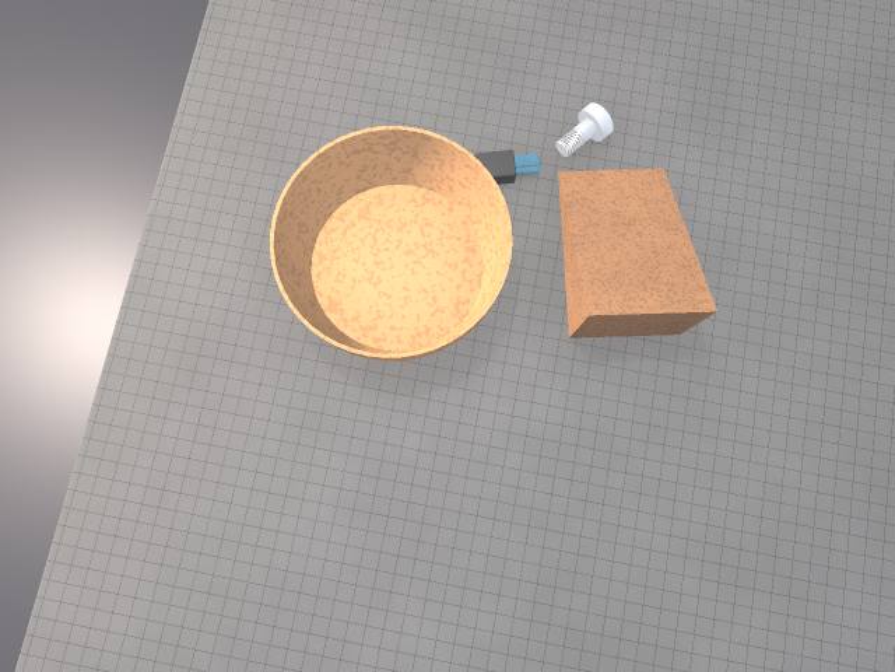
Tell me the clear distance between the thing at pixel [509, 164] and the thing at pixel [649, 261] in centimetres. 1.4 cm
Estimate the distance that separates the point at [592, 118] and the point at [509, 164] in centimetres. 5.8 cm
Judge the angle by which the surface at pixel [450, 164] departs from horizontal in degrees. 81 deg
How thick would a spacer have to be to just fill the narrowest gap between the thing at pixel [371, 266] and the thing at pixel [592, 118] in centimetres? 6.3 cm
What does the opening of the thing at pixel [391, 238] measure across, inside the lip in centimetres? 12.9 cm
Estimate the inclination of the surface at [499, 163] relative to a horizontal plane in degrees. 0 deg
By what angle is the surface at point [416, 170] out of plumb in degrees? 18 deg
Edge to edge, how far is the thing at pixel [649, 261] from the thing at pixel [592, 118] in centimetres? 1.0 cm
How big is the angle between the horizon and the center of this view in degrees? 79 deg
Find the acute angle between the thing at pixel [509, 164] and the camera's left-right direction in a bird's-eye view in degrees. 6 deg
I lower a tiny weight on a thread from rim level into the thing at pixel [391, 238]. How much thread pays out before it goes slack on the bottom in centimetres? 5.2 cm
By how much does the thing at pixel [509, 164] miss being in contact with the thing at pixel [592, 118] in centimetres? 1.3 cm
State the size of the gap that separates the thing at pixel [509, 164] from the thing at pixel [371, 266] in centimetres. 1.1 cm
